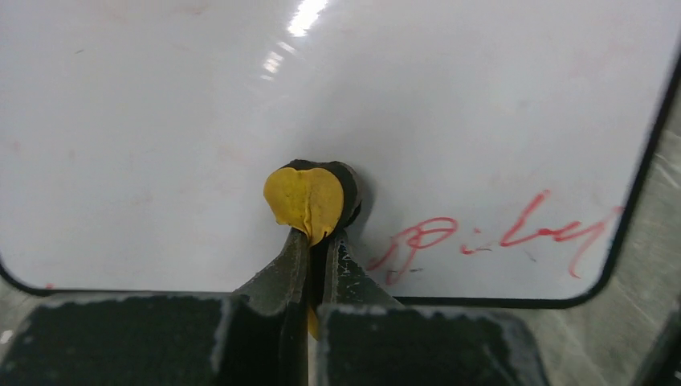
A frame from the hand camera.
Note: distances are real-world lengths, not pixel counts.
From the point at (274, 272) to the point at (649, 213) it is 0.206 m.
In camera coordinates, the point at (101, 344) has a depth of 0.031 m.
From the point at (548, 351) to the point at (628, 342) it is 0.038 m.
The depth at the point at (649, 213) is 0.185 m.
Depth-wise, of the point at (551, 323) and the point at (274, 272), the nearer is the point at (274, 272).
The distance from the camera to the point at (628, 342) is 0.164 m.
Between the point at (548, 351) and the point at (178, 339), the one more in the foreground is the point at (178, 339).
